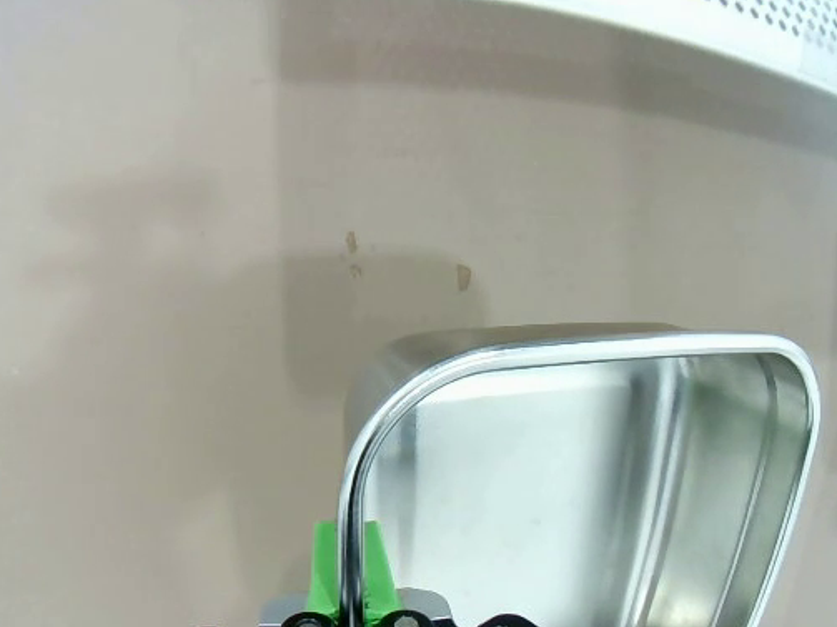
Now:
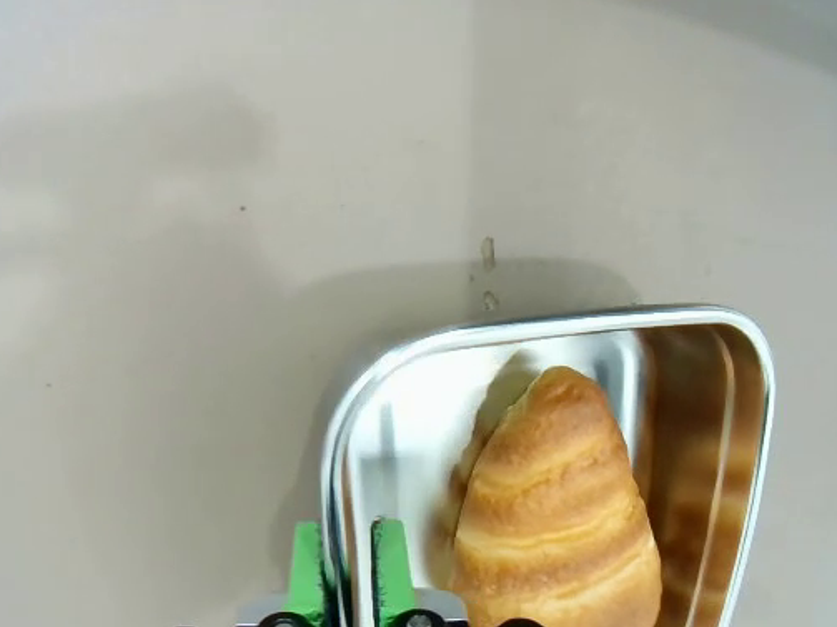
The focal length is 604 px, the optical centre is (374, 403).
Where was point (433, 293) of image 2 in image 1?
[319, 278]
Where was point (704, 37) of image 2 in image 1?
[504, 80]
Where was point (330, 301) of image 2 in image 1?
[256, 288]
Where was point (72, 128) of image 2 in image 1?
[98, 197]
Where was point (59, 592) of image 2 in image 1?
[96, 492]
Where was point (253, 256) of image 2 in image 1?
[209, 265]
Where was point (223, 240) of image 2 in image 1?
[191, 257]
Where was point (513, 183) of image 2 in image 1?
[364, 204]
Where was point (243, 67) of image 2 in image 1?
[194, 154]
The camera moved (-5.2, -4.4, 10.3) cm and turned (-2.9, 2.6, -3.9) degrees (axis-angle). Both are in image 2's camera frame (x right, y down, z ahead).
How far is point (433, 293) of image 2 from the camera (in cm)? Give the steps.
In image 1: (319, 278)
Lens distortion: small
Without the rotation = (319, 278) rotated by (2.9, -2.6, 3.9) degrees = (300, 241)
Shift in x = 300 − 433 = -133 px
Pixels from centre = 300 − 374 = -74 px
Depth = (focal length × move right − pixels from centre × move ahead) / shift = (604 × (-5.2) − (-74) × 10.3) / (-133) = (-3140.8 − (-762.2)) / (-133) = -2378.6 / (-133) = 17.9 cm
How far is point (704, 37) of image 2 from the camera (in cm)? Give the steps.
In image 1: (504, 80)
Lens distortion: too large to triangulate
Depth by eye ≈ 16.4 cm
